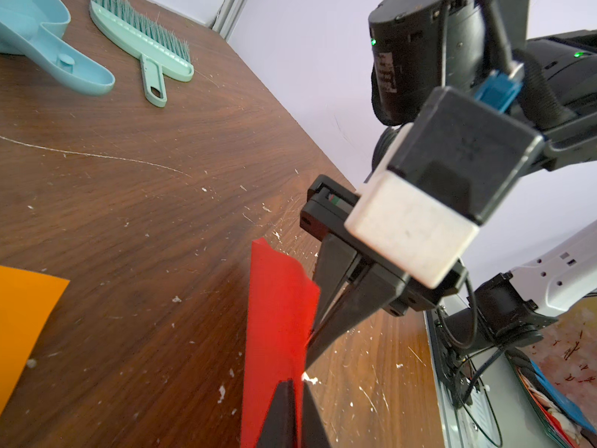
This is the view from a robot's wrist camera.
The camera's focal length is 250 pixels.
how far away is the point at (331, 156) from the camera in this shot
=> About 26.7 inches
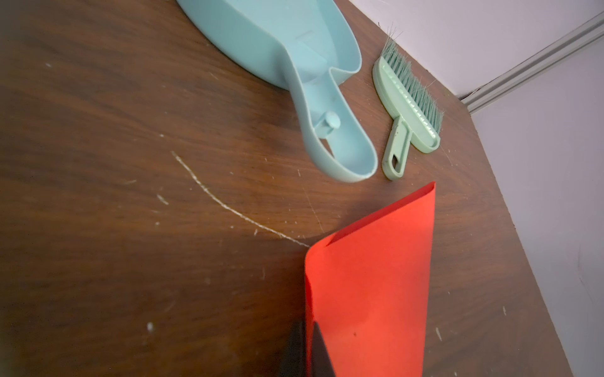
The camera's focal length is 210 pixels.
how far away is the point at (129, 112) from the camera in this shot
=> About 3.4 inches
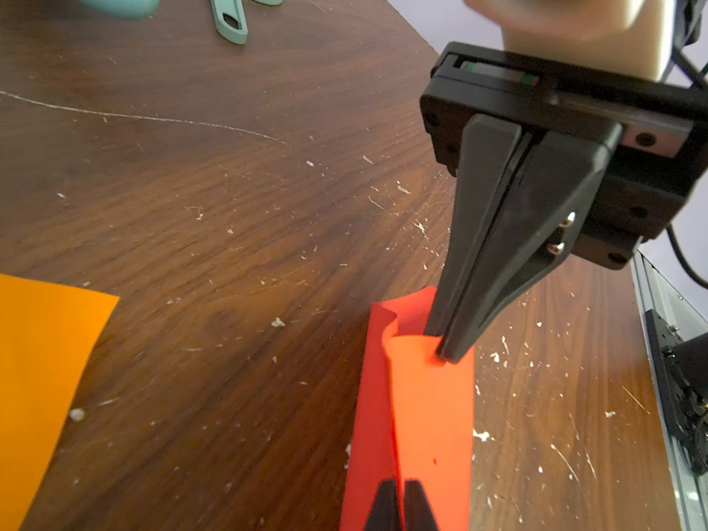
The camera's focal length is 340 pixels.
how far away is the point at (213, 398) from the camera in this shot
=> About 5.2 inches
